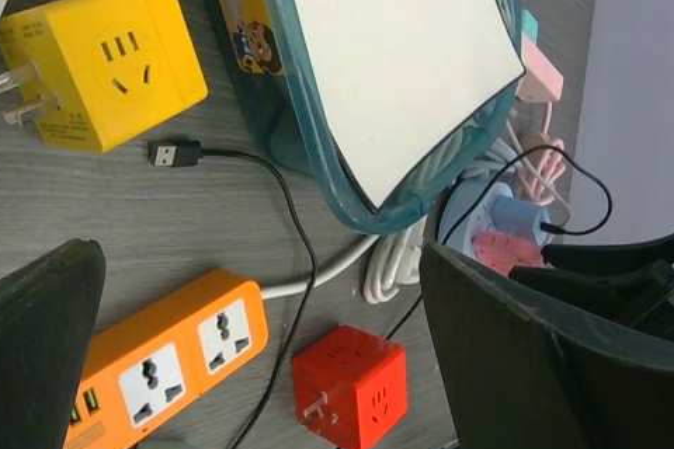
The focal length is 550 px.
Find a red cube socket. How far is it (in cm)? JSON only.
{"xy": [350, 378], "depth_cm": 36.7}
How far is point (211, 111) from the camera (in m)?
0.33
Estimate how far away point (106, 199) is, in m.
0.28
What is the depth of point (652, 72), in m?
0.77
